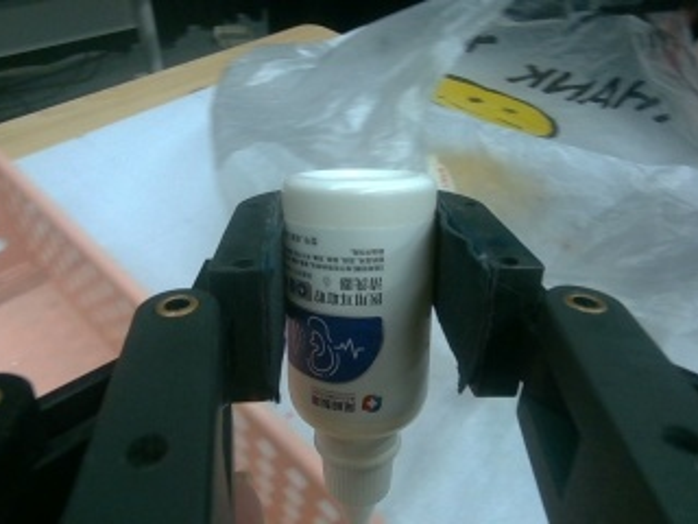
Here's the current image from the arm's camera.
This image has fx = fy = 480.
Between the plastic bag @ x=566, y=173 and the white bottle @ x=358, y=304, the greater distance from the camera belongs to the plastic bag.
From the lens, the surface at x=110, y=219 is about 333mm away.
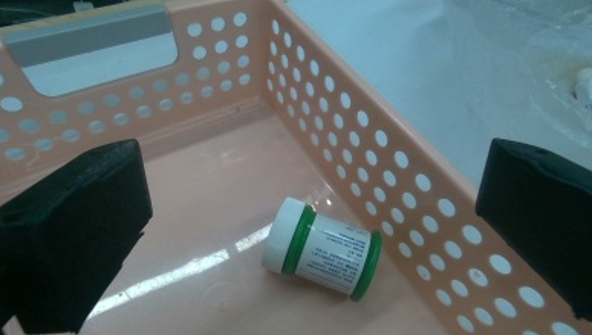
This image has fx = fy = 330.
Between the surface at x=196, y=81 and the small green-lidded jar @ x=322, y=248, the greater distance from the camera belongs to the surface at x=196, y=81.
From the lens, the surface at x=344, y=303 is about 183mm away.
